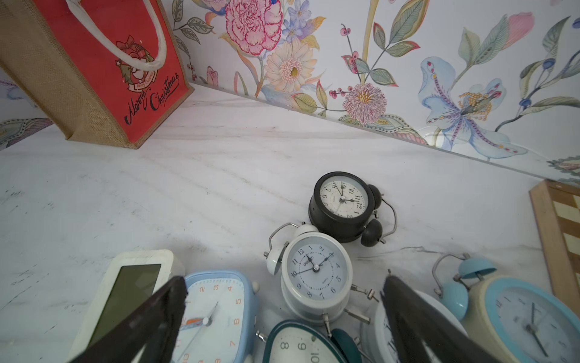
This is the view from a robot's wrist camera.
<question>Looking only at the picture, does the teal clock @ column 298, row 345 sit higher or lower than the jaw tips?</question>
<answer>Lower</answer>
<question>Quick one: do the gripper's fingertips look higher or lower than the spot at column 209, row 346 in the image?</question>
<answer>Higher</answer>
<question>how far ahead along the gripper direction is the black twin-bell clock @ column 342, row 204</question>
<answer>16.7 cm</answer>
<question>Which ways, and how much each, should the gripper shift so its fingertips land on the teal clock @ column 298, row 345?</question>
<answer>Right 1.2 cm, then down 12.2 cm, then forward 3.6 cm</answer>
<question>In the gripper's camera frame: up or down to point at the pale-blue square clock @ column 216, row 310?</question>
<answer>Down</answer>
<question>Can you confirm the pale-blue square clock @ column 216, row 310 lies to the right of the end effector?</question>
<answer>No</answer>
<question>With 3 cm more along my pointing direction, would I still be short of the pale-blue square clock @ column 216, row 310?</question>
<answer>Yes</answer>
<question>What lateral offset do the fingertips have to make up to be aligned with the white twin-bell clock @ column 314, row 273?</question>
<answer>Right 3.3 cm</answer>
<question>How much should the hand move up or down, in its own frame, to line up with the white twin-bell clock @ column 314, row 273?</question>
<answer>Down 10.0 cm</answer>
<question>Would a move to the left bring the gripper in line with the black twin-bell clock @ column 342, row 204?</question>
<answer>No</answer>
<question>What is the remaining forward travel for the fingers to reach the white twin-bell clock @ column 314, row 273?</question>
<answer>9.0 cm</answer>
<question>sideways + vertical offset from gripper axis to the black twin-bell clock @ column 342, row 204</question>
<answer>Right 7.7 cm, then down 7.0 cm</answer>
